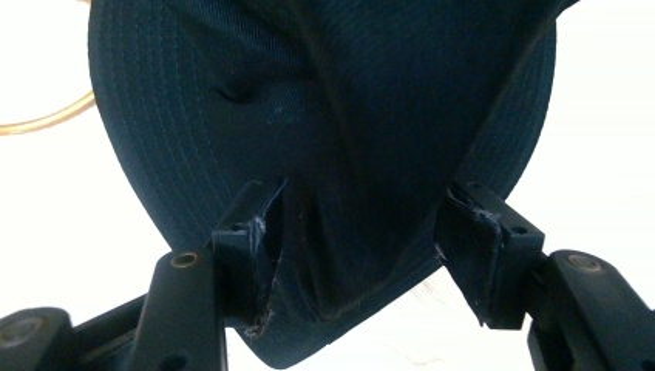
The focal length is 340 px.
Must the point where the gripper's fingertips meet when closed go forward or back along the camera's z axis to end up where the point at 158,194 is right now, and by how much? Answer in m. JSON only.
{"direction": "forward", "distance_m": 0.053}

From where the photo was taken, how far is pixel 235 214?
0.079 m

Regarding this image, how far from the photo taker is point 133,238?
179 millimetres

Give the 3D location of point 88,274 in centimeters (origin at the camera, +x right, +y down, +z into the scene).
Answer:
(-12.6, 4.7, 17.7)

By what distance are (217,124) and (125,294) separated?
10.6 cm

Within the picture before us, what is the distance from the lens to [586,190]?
0.212m

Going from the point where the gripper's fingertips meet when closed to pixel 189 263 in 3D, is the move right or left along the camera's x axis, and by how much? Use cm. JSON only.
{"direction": "left", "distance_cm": 3.6}

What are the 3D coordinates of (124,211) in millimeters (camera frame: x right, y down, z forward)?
(-108, 14, 178)

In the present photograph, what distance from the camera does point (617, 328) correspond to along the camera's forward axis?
2.00 inches

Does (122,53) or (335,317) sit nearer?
(122,53)

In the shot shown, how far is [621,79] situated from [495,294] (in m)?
0.224

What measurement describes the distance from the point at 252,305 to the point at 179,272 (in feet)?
0.062

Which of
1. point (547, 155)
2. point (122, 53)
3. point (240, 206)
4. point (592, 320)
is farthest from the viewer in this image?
point (547, 155)

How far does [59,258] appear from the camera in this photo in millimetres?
175

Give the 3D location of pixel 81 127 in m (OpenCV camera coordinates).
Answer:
(-0.128, -0.030, 0.173)

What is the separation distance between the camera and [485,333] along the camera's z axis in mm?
207

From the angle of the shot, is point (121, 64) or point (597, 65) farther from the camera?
point (597, 65)

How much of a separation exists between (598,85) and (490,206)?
196mm

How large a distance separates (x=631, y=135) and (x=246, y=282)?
0.261 metres

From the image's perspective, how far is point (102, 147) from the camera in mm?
175

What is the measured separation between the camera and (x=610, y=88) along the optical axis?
0.211m

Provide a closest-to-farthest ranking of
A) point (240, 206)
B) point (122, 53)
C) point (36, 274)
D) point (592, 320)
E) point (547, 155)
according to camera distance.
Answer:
point (592, 320) < point (240, 206) < point (122, 53) < point (36, 274) < point (547, 155)

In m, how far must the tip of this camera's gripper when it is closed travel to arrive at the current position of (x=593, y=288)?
0.067

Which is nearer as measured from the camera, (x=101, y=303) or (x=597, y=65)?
(x=101, y=303)

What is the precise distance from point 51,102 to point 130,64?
5.8 cm

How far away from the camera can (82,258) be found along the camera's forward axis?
6.93 inches

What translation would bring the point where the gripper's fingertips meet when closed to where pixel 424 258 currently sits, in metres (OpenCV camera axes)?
(0.046, 0.035, 0.077)
